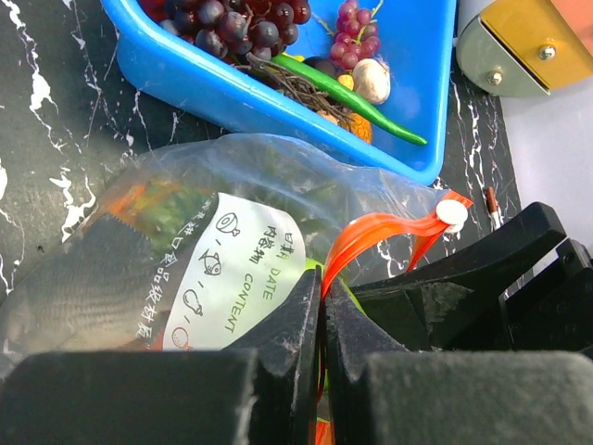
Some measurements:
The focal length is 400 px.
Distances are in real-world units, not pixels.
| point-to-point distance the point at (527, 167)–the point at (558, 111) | 110 mm |
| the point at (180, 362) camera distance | 35 mm |
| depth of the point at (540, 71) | 587 mm |
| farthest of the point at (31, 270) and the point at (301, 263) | the point at (31, 270) |
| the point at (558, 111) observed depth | 684 mm |
